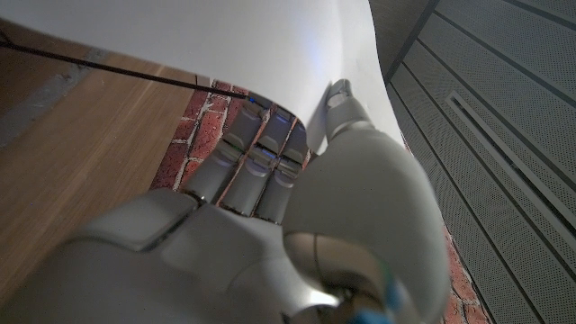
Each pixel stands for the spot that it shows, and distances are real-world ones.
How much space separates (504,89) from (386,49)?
1048 mm

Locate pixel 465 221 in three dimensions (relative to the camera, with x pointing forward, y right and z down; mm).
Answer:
(1206, 1044, 293)

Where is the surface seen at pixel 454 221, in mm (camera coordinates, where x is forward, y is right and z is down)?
(1266, 1028, 307)

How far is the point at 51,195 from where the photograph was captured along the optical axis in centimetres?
21.8

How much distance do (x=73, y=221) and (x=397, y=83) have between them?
7.636 feet

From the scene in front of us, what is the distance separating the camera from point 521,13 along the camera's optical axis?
1097 millimetres

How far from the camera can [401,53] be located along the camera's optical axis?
1919 mm

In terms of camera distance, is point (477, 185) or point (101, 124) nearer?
point (101, 124)

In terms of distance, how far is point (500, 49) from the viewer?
1.165 meters

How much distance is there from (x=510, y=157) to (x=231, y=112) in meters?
1.403

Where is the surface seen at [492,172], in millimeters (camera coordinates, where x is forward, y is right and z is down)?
(1119, 1118, 17)

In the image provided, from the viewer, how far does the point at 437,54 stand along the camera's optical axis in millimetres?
1578

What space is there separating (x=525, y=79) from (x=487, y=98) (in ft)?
0.546

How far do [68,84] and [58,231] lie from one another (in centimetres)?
15.4

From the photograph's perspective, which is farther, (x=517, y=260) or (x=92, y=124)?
(x=517, y=260)

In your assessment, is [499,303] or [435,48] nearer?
[499,303]

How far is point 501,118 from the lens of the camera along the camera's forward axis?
111.3 cm

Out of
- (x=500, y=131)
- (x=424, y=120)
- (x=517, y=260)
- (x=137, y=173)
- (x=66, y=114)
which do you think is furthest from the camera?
(x=424, y=120)

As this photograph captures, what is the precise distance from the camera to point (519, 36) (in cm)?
109.0

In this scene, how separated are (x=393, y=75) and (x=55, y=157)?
240.9cm

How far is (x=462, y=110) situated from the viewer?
52.27 inches

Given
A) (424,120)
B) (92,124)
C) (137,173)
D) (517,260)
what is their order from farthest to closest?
(424,120) > (517,260) > (137,173) > (92,124)

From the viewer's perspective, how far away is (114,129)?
0.999 ft
